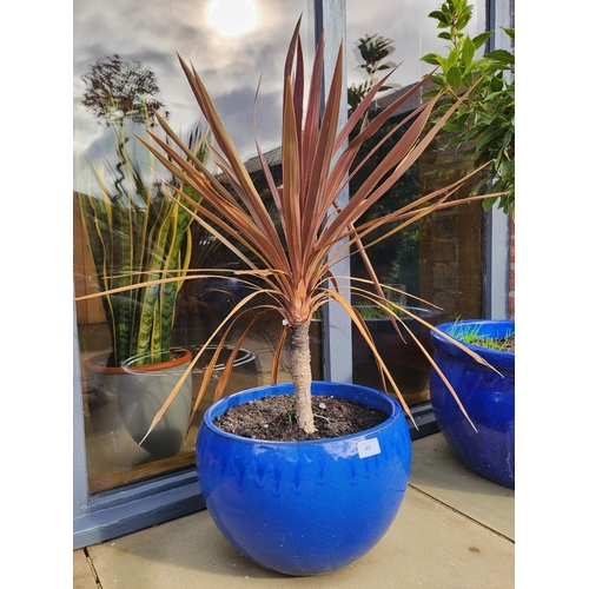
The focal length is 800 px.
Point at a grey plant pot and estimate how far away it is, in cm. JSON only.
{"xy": [141, 408], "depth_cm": 205.1}
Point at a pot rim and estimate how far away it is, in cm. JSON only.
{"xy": [290, 390], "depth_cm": 191.0}
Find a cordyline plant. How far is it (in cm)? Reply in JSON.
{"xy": [303, 213], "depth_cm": 158.7}
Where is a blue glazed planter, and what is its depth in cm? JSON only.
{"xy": [305, 485], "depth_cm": 153.5}
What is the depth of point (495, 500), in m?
2.005
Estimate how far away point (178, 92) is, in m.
2.082
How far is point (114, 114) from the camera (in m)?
1.979
